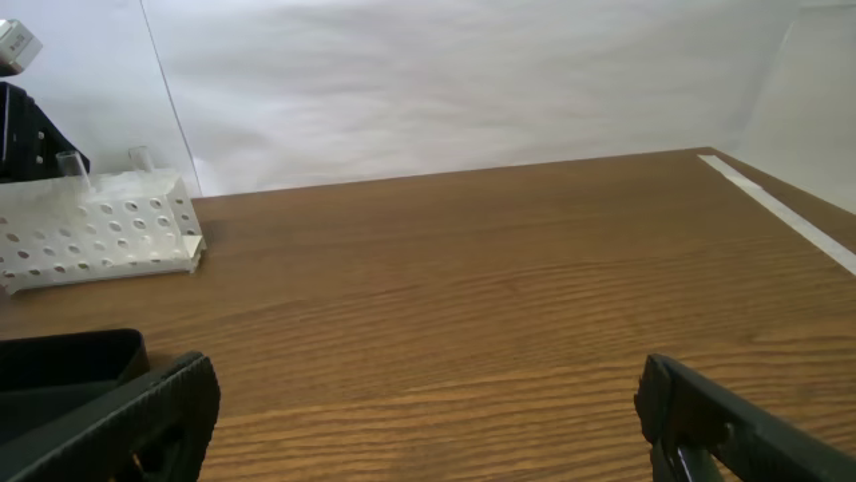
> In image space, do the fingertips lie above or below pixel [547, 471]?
Above
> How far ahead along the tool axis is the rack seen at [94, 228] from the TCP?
293mm
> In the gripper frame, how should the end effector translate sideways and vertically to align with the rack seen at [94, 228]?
Left by 322mm, down by 109mm
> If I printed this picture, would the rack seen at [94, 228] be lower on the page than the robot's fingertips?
No
